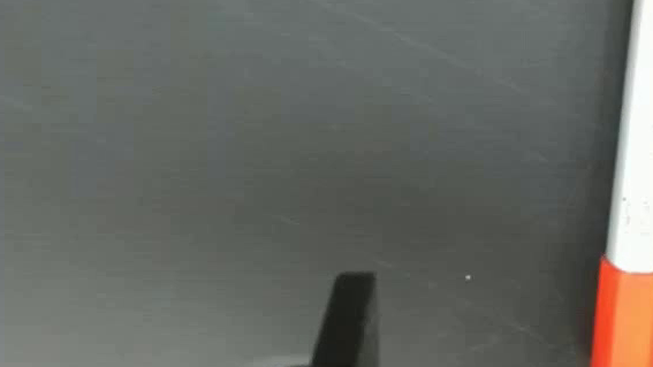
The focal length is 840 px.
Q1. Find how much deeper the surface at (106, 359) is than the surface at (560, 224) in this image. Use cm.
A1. 4.9 cm

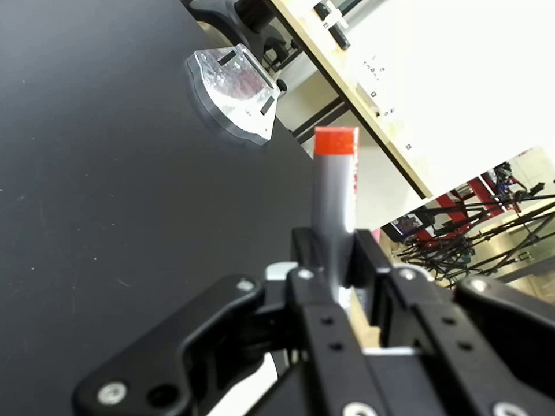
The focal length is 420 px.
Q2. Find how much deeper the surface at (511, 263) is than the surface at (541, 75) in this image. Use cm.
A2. 159.6 cm

